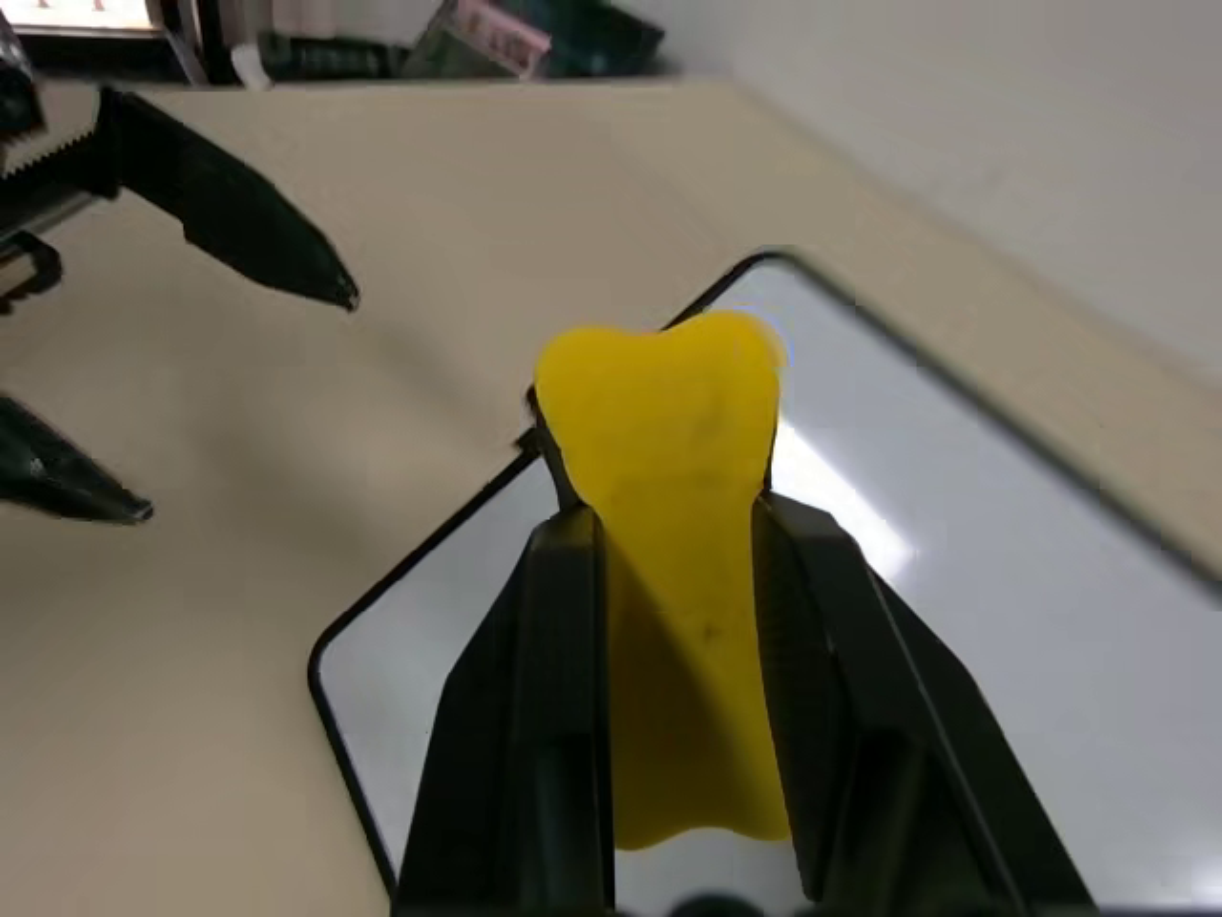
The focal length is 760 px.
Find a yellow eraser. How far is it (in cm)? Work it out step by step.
Position in the image: (665, 449)
Endpoints: (655, 333), (686, 829)
Apparent size = √((686 − 655)² + (829 − 333)²) = 497 px
True size ≈ 6.6 cm
Depth = focal length × true size ÷ apparent size = 760 × 6.6 ÷ 497 = 10.1 cm
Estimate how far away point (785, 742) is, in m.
0.08
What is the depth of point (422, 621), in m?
0.23
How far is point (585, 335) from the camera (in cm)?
10.8
